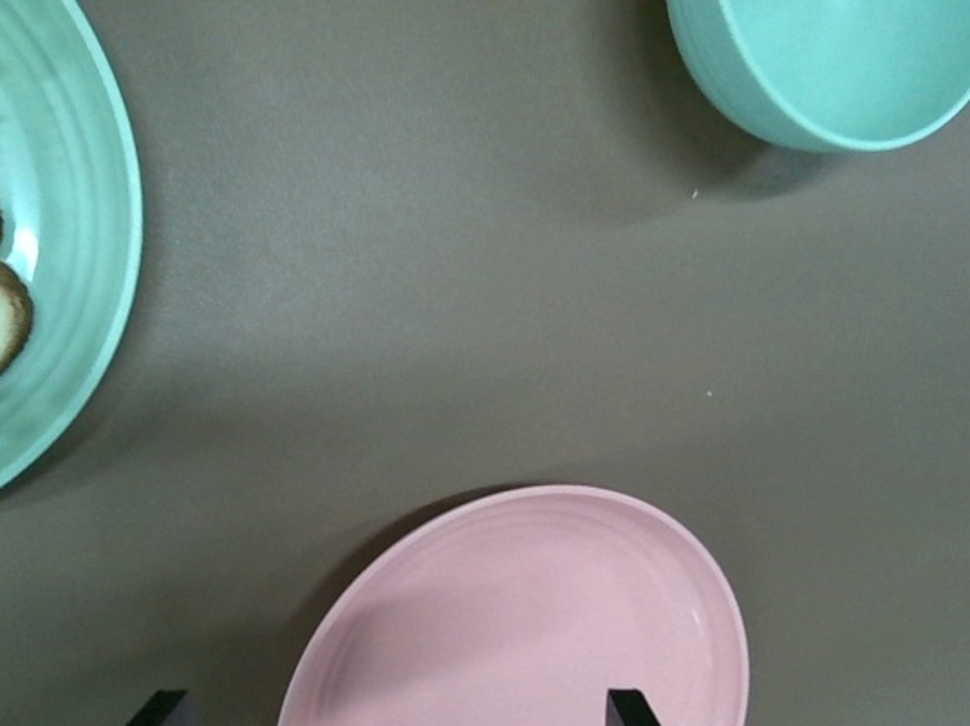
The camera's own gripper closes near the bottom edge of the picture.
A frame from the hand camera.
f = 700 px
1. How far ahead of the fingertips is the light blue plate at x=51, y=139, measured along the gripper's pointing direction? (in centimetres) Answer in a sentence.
The fingertips would come level with the light blue plate at x=51, y=139 after a forward move of 5.1 centimetres.
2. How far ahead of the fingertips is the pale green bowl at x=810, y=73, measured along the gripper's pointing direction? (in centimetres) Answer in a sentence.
The fingertips would come level with the pale green bowl at x=810, y=73 after a forward move of 12.8 centimetres.
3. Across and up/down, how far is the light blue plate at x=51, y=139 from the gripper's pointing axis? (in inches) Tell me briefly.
Go 4.1 inches left and 5.8 inches up.
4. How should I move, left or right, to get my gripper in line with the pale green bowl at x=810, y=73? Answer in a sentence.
The pale green bowl at x=810, y=73 is positioned to the gripper's right.
